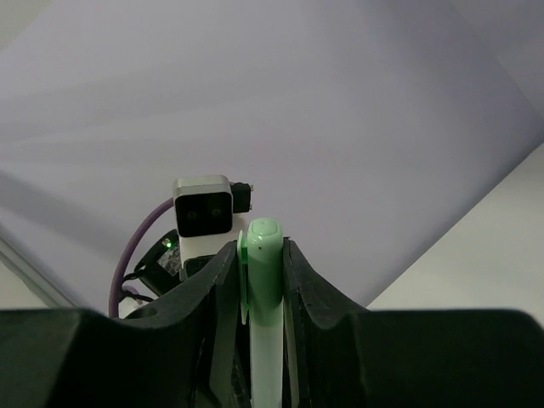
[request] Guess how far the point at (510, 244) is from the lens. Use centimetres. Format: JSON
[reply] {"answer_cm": 52.2}
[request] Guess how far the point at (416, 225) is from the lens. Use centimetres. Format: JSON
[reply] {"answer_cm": 75.3}
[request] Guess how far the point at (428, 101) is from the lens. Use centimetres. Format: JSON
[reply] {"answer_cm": 71.4}
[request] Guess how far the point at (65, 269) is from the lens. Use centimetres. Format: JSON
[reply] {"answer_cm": 69.3}
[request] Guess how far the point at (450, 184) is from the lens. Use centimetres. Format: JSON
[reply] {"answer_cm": 74.4}
